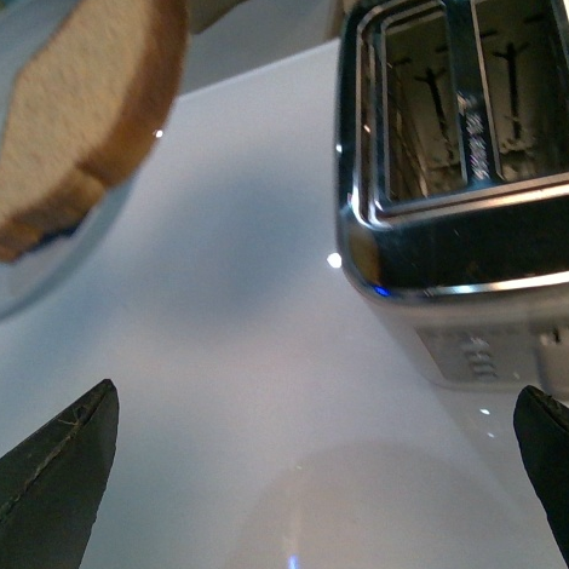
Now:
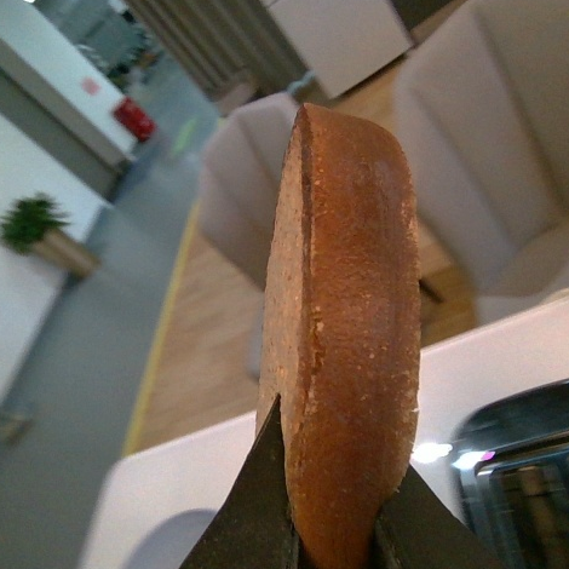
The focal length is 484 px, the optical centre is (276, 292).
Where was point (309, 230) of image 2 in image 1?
moved
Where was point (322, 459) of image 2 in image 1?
moved
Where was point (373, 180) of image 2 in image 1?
moved
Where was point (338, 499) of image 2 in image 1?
moved
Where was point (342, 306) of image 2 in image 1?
moved
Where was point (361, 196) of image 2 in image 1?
moved
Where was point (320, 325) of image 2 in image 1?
moved
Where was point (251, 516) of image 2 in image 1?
on the gripper
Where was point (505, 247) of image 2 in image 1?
out of view
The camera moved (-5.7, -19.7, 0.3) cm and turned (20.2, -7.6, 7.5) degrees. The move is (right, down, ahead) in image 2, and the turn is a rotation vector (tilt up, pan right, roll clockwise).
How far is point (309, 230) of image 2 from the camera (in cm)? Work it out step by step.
Match in image 1: it moved, so can't triangulate
Depth: about 6.9 cm
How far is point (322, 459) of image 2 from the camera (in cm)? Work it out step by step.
Match in image 1: it moved, so can't triangulate
Depth: about 6.5 cm
